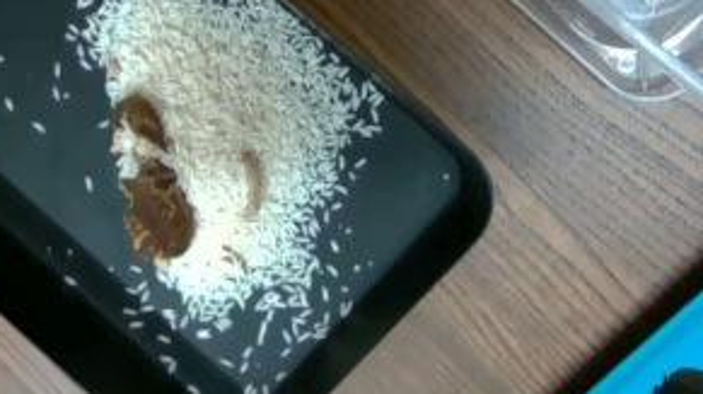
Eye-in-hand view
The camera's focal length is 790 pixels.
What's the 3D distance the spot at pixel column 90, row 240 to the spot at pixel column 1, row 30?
10.6 cm
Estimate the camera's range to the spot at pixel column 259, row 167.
34.2 cm
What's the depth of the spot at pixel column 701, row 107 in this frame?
32.6 cm
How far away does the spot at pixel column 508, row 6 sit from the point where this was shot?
32.3 cm
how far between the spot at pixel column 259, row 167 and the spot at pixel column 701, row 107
18.3 cm
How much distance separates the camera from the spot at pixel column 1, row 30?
34.3 cm
